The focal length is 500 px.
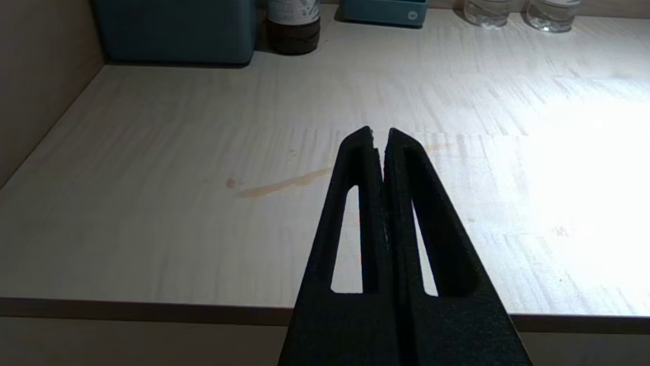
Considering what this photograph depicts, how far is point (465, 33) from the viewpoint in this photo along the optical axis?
25.73 inches

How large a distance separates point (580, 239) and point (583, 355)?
3.25 inches

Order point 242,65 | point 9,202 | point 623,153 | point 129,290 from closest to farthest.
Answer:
point 129,290, point 9,202, point 623,153, point 242,65

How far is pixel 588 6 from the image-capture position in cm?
70.7

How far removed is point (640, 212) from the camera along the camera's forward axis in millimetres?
393

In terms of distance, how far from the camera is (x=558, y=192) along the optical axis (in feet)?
1.344

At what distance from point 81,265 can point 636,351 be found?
0.385 meters

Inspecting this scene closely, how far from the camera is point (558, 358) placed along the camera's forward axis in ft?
1.136

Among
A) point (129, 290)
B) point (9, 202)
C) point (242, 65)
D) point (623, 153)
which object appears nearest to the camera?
point (129, 290)

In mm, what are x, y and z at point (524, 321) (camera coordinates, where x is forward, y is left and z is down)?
(321, -129, 89)

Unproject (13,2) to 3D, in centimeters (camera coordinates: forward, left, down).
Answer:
(39.0, 24.6, -14.3)

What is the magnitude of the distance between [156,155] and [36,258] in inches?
5.02

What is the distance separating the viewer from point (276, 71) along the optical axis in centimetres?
54.8

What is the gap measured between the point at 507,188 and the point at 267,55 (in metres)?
0.316

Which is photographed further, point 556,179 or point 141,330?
point 556,179

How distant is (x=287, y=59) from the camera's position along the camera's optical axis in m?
0.572

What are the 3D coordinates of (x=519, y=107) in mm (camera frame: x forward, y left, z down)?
(511, -203, -79)

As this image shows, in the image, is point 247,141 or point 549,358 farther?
point 247,141

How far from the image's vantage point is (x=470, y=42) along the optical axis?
632mm

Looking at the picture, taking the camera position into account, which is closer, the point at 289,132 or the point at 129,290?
the point at 129,290

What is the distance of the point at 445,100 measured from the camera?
20.32 inches

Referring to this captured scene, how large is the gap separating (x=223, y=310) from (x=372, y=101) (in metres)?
0.274

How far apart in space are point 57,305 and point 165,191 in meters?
0.113
